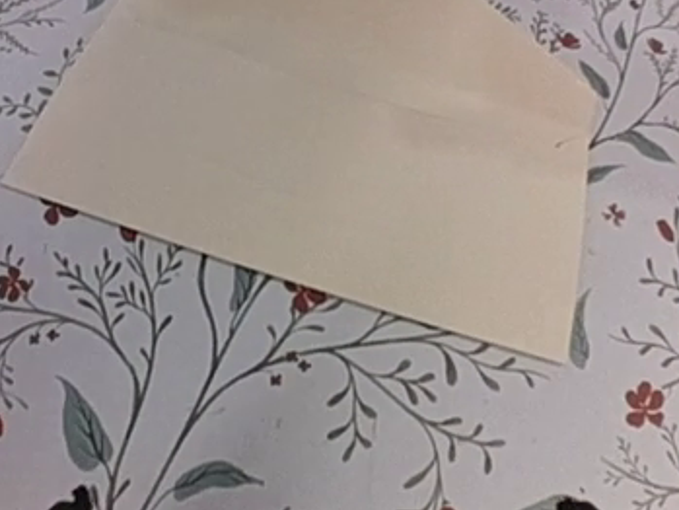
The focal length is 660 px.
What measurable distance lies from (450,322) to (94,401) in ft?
0.400

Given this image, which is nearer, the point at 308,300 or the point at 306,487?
the point at 306,487

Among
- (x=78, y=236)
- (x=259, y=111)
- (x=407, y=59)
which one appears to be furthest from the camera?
(x=407, y=59)

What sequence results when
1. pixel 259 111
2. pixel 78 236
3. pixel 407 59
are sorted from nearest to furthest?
1. pixel 78 236
2. pixel 259 111
3. pixel 407 59

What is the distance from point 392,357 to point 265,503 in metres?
0.064

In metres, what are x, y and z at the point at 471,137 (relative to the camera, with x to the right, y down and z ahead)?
(0.054, -0.048, 0.265)

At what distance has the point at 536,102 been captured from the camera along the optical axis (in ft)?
0.920

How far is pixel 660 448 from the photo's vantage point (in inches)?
8.56

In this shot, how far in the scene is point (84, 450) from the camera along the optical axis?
193 millimetres

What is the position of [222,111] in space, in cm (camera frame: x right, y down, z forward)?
(-4.6, -5.6, 25.4)

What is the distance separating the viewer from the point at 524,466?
0.688ft

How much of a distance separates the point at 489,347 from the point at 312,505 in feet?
0.267

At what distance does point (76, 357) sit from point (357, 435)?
9.5 centimetres

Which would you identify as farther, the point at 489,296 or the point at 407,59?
the point at 407,59

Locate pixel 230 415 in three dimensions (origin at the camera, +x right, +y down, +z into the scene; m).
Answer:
(-0.034, 0.051, 0.205)

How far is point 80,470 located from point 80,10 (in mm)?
201

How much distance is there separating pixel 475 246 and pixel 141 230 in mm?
121

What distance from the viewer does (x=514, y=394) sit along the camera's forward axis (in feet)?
0.725

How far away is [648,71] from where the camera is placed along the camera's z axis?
30.5 cm

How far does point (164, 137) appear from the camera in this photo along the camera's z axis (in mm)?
245

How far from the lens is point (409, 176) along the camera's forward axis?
25.3 cm

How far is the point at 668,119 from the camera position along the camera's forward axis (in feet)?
0.954

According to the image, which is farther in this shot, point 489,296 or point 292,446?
point 489,296
